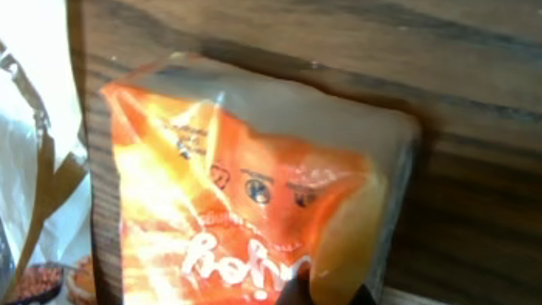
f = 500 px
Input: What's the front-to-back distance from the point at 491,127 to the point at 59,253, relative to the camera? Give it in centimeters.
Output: About 7.7 centimeters
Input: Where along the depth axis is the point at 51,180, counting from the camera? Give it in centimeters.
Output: About 14.9 centimeters
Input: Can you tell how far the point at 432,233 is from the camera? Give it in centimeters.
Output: About 9.3 centimeters
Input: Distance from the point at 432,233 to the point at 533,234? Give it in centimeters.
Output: About 1.8 centimeters
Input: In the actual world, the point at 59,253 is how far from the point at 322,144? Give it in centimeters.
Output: About 10.3 centimeters
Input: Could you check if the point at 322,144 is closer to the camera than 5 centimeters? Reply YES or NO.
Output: NO
